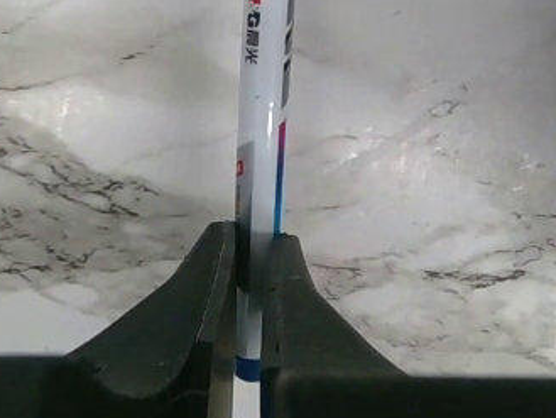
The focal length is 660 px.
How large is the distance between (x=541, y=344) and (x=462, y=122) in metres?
0.079

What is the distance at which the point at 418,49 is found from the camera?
0.168m

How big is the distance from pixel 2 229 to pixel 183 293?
92 mm

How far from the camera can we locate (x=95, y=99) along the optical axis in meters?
0.164

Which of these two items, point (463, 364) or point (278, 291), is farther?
point (463, 364)

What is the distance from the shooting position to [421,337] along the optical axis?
20.1cm

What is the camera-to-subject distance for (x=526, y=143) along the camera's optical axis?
7.12 inches

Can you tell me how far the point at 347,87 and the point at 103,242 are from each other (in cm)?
7.7

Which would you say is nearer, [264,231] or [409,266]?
[264,231]

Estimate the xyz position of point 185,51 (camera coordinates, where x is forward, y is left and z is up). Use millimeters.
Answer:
(162, 23, 39)

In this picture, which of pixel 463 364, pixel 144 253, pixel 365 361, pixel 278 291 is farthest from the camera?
pixel 463 364

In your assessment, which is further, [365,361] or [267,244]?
[267,244]

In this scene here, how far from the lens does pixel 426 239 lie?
189 mm

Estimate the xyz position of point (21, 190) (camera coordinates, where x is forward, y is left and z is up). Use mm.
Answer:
(170, 66, 5)

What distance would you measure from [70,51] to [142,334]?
0.313 feet

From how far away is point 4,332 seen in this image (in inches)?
7.30

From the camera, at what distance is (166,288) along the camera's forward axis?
0.106 metres

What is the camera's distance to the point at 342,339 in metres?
0.087

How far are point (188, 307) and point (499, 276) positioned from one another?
0.125 m

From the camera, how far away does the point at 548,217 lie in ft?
0.625

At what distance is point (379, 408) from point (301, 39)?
14.0cm

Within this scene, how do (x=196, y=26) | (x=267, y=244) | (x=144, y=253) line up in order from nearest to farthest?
(x=267, y=244) < (x=196, y=26) < (x=144, y=253)

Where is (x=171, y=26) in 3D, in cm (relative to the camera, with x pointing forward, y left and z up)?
(15.9, 2.6, 4.5)
